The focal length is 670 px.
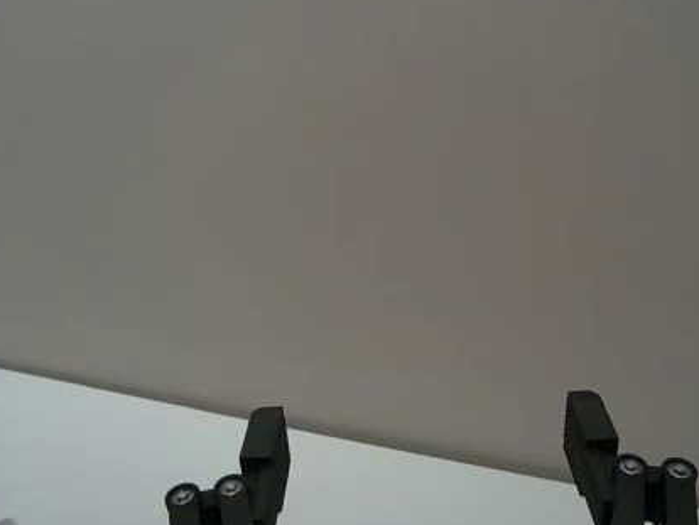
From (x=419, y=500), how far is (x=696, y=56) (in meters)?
0.303

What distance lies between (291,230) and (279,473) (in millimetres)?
288

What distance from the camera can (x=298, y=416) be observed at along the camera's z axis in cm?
49.1

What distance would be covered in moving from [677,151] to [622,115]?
3.5cm

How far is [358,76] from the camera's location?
37.8cm

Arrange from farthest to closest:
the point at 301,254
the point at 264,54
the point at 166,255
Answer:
the point at 166,255, the point at 301,254, the point at 264,54

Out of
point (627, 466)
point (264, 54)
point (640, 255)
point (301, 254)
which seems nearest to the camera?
point (627, 466)

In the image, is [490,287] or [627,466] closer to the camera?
[627,466]

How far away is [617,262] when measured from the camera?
1.203ft

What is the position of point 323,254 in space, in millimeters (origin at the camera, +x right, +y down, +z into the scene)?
(-16, -6, 431)

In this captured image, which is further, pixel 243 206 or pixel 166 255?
pixel 166 255

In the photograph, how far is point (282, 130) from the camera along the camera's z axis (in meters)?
0.407

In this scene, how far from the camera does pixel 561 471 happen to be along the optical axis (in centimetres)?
43.2

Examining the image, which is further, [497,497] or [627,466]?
[497,497]

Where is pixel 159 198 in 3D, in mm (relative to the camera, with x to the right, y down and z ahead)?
(-127, -43, 459)

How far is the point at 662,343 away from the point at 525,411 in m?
0.098

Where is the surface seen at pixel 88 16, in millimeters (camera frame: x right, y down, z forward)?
(-161, -154, 424)

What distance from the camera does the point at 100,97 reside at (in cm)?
44.3

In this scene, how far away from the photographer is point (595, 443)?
148 millimetres

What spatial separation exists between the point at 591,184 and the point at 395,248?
0.406 ft

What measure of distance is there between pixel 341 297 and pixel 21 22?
0.272 metres

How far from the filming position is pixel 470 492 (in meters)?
0.424

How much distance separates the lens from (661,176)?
0.340 meters
